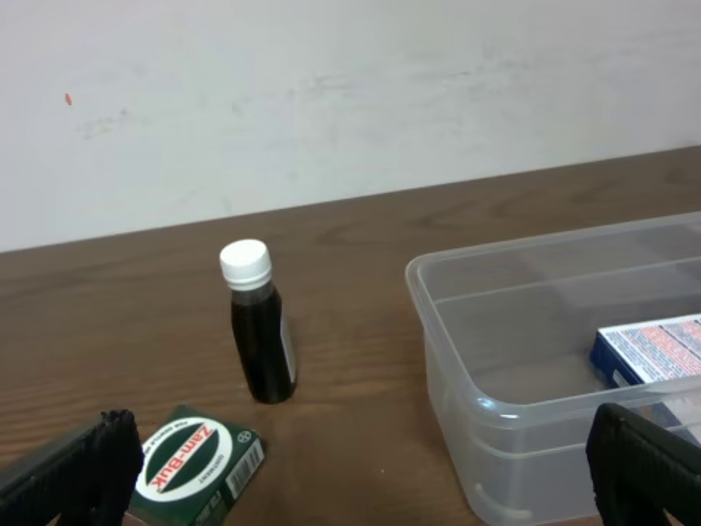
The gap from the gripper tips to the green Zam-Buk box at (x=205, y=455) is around 22cm.
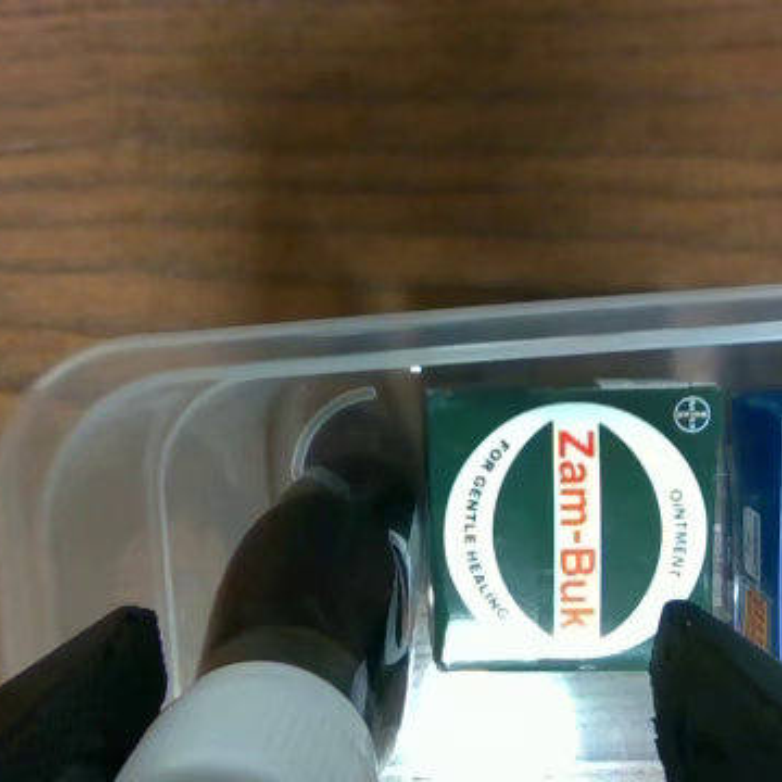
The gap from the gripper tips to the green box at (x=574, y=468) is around 7cm.
